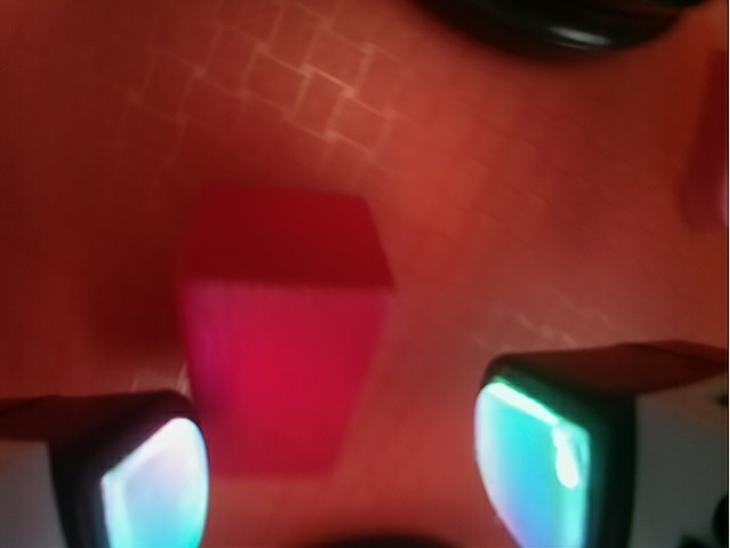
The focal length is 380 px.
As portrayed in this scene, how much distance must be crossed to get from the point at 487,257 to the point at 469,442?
49 mm

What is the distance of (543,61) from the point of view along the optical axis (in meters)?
0.069

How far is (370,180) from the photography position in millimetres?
71

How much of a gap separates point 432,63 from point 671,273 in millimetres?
79

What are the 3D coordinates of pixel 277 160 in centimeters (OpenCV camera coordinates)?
(-1.2, -2.1, 6.8)

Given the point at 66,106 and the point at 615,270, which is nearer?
the point at 66,106

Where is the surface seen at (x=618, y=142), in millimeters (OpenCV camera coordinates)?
(58, -29, 76)

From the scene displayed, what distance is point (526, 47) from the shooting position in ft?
0.221

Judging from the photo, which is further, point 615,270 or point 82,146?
point 615,270

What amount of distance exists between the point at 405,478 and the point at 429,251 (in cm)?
6.1

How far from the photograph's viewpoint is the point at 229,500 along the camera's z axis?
90 mm

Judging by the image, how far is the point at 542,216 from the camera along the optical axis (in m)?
0.079

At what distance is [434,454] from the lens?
9.5cm

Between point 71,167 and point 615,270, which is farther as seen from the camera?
point 615,270

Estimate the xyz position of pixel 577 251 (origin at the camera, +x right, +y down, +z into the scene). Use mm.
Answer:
(52, -6, 83)

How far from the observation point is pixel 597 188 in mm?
78

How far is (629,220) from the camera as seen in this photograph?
0.082 metres

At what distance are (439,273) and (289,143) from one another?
1.57 inches

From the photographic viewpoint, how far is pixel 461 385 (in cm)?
9.0

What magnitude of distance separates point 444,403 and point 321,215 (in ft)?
0.182

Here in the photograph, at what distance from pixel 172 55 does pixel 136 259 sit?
3.6cm
